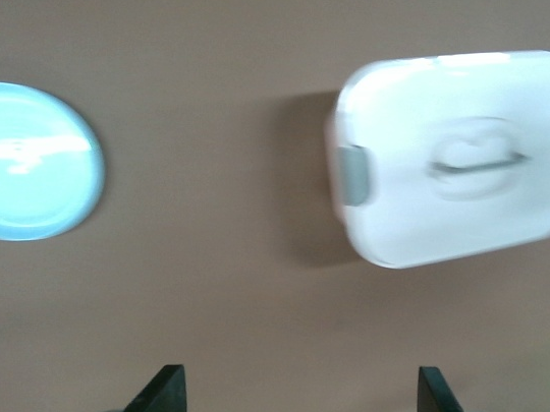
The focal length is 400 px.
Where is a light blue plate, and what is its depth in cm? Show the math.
Position in the image: (50, 161)
Edge pixels: (50, 95), (50, 236)
Apparent size = 236 - 95 = 141 px
Real size ≈ 17.2 cm
Depth = focal length · real size / apparent size = 400 · 17.2 / 141 = 48.8 cm
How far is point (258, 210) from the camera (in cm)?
57.2
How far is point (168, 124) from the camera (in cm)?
51.9
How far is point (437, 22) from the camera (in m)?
0.587
